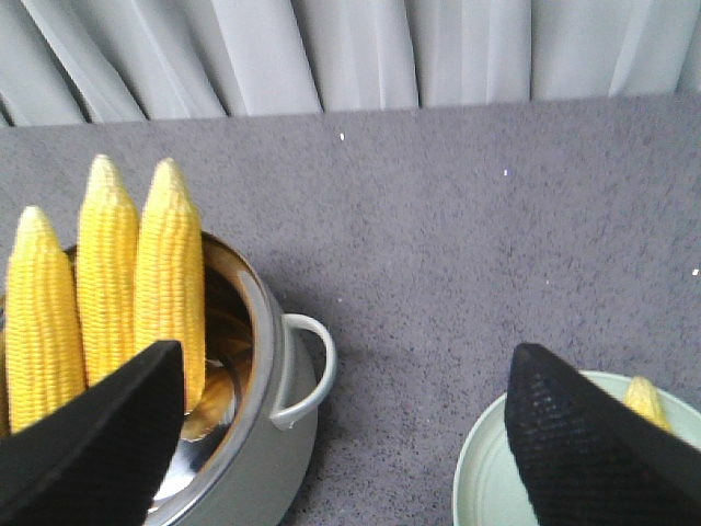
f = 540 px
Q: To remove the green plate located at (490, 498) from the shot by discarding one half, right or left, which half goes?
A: right
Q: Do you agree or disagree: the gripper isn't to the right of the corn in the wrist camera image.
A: disagree
